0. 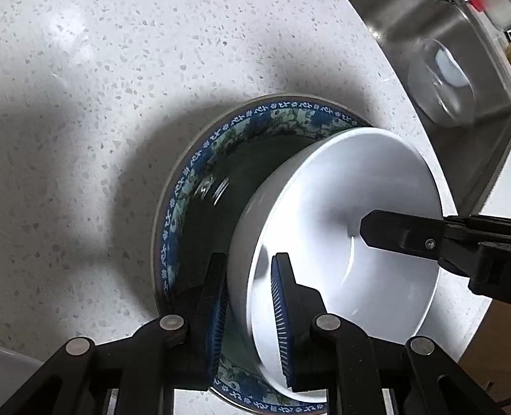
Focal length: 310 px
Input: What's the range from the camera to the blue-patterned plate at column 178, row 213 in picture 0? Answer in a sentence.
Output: The blue-patterned plate at column 178, row 213 in picture 0 lies at roughly 4.4 in from the camera.
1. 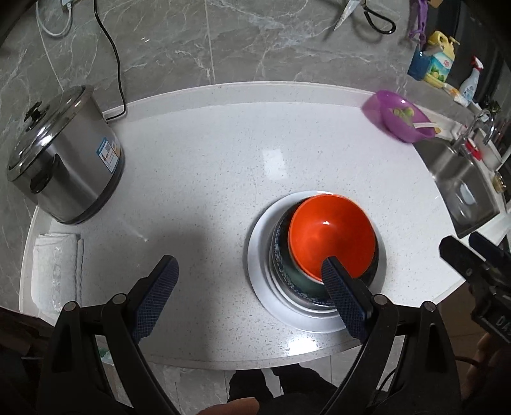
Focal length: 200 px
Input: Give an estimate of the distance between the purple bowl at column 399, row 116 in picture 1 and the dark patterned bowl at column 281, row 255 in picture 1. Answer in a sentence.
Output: From the purple bowl at column 399, row 116 in picture 1 to the dark patterned bowl at column 281, row 255 in picture 1 it is 18.5 in.
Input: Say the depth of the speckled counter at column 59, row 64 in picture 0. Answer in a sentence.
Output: The range from the camera to the speckled counter at column 59, row 64 in picture 0 is 4.6 in.
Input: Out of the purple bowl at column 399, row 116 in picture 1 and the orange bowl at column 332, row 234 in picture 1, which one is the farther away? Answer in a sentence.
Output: For the purple bowl at column 399, row 116 in picture 1 versus the orange bowl at column 332, row 234 in picture 1, the deeper object is the purple bowl.
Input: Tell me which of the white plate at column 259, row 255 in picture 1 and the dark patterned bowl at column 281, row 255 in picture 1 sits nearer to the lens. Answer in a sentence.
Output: Of the white plate at column 259, row 255 in picture 1 and the dark patterned bowl at column 281, row 255 in picture 1, the one in front from the camera's view is the dark patterned bowl.
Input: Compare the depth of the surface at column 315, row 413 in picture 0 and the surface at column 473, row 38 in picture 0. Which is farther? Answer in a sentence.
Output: From the camera's viewpoint, the farther of the surface at column 315, row 413 in picture 0 and the surface at column 473, row 38 in picture 0 is the surface at column 473, row 38 in picture 0.
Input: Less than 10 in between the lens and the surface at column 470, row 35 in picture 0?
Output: no
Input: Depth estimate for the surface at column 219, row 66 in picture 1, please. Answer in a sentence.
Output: Measured from the camera, the surface at column 219, row 66 in picture 1 is 14.4 in away.
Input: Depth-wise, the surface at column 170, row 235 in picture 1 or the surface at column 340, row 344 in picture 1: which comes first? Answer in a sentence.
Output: In the depth comparison of the surface at column 170, row 235 in picture 1 and the surface at column 340, row 344 in picture 1, the closer one is the surface at column 340, row 344 in picture 1.
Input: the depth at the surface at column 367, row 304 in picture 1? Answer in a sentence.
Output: The range from the camera to the surface at column 367, row 304 in picture 1 is 2.6 in.
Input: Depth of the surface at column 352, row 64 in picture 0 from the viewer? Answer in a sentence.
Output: Seen from the camera, the surface at column 352, row 64 in picture 0 lies at a depth of 8.3 in.
